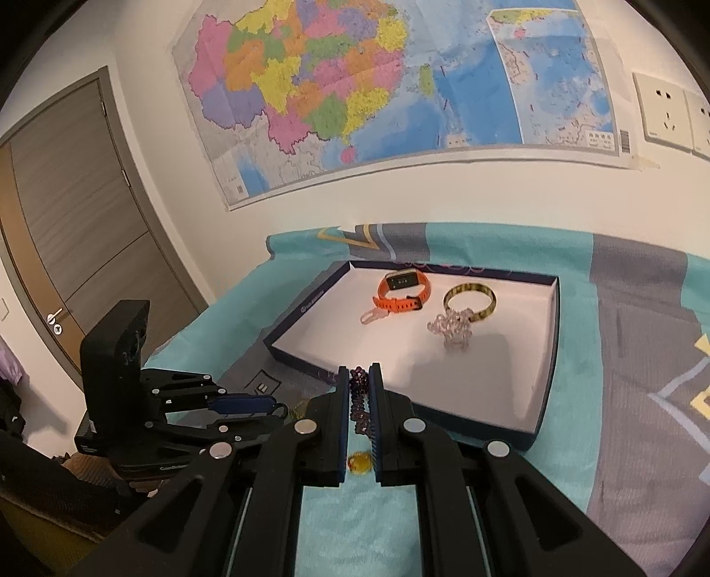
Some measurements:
Give the depth of the point at x=562, y=283 relative to the camera. Give it in centimetres.
Answer: 25.5
delta depth the point at x=353, y=189 vs the point at x=495, y=301, in centimetres?
Answer: 17.9
What's the spatial distance between the point at x=353, y=189 and the point at x=133, y=376, in centimetres?
Answer: 43.0
Depth-wise, which is further back, the point at x=570, y=268 or the point at x=228, y=114?
Answer: point at x=228, y=114
Could you estimate how far the point at x=133, y=376 is from the camera, in centimetres?
Answer: 14.7
Give me the depth of the point at x=302, y=162. Give it in centimetres.
Answer: 46.7
